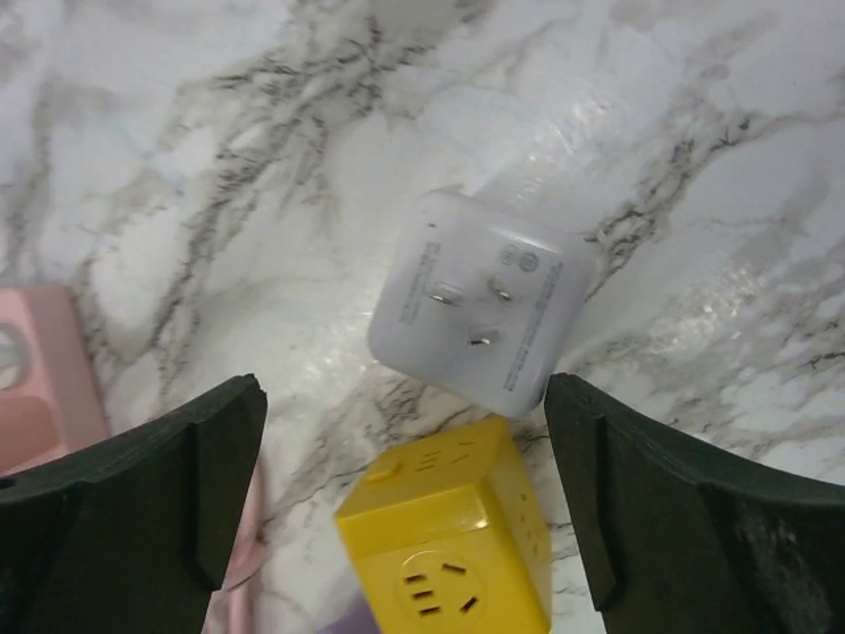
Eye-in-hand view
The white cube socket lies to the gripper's right.
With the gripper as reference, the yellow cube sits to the right.
